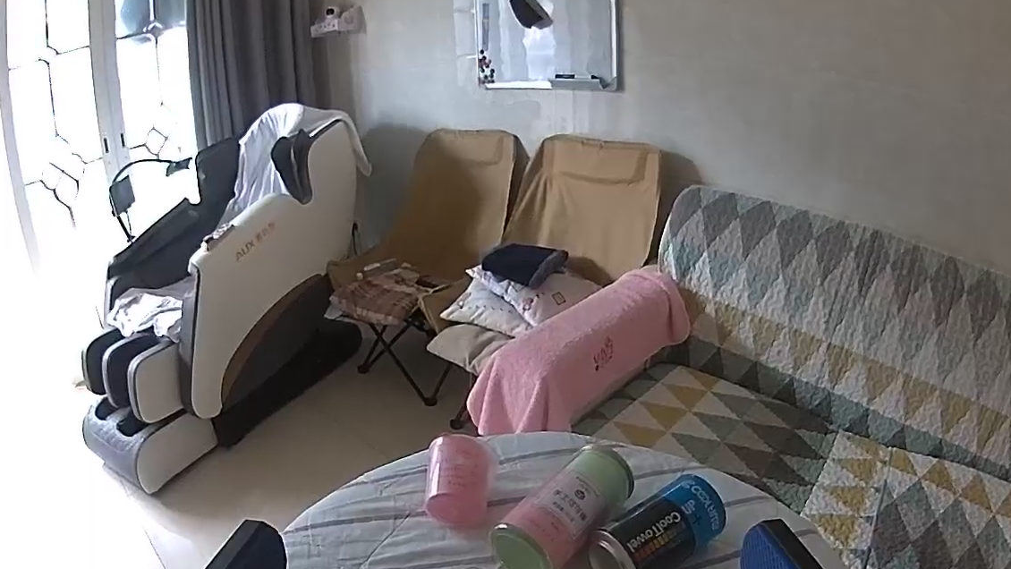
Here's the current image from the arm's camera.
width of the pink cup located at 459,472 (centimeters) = 5.6
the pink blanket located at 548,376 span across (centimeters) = 21.0
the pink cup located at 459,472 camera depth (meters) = 0.482
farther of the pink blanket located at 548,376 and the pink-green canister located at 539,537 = pink blanket
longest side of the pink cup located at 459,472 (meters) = 0.084
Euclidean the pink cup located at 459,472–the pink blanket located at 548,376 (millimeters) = 574
